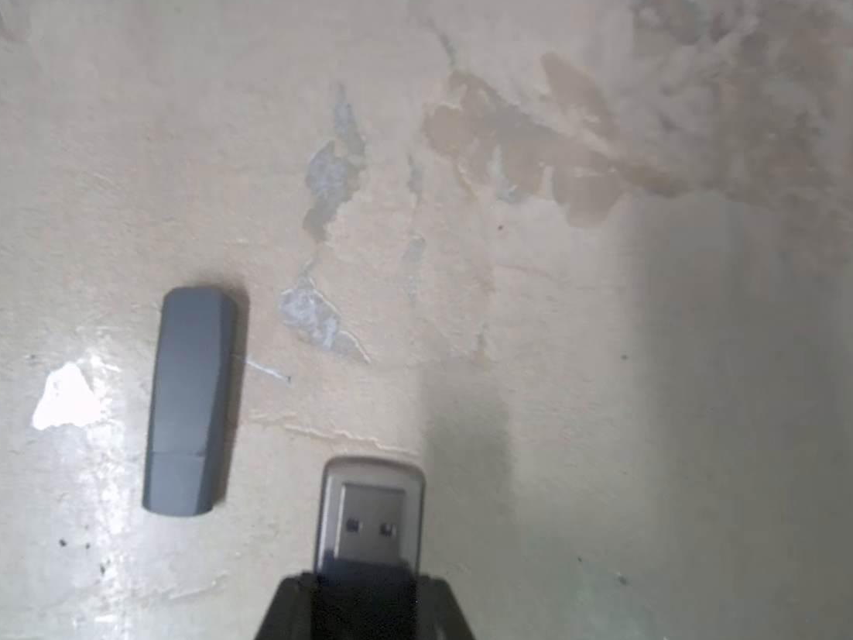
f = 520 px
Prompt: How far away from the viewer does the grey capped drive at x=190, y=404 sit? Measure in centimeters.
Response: Its depth is about 13.5 centimeters.

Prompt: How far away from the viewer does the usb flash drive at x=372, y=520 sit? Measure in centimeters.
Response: Its depth is about 9.5 centimeters.

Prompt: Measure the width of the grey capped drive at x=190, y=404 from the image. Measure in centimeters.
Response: It measures about 2.1 centimeters.

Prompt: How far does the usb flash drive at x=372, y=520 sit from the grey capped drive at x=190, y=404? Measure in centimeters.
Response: I get 6.3 centimeters.

